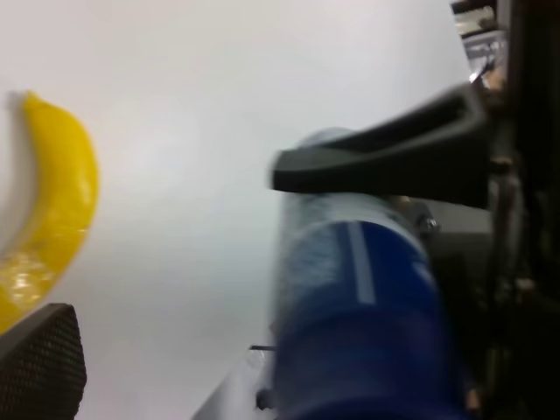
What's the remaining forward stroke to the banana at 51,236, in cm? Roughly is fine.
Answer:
about 19 centimeters
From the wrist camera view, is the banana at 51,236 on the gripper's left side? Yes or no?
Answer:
yes
